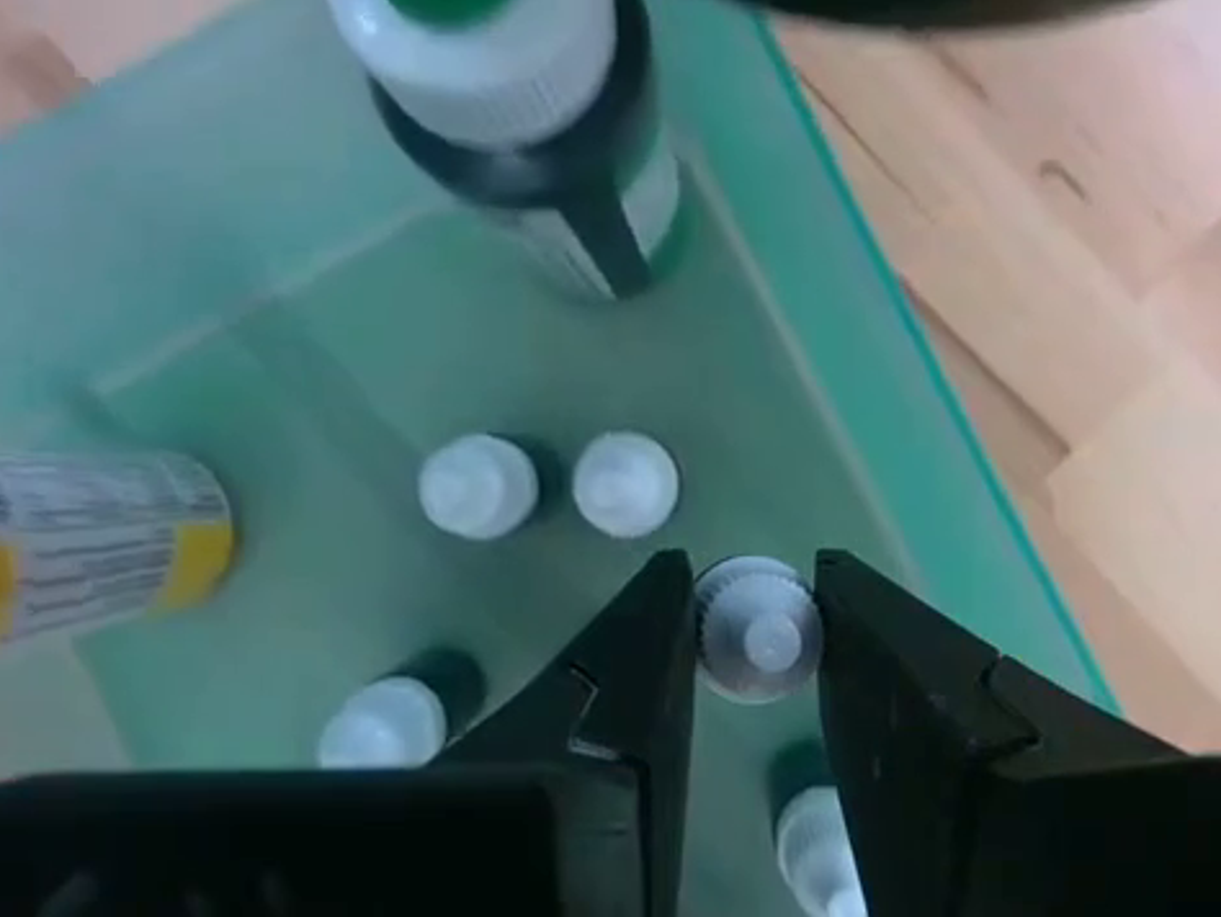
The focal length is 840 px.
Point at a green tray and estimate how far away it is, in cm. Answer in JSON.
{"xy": [191, 279], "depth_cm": 18.2}
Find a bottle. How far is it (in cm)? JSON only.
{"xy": [27, 544], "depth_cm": 12.4}
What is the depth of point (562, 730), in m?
0.064
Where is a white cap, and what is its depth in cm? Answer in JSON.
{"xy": [627, 480], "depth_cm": 13.4}
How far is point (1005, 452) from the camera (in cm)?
17.3
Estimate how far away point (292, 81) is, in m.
0.182
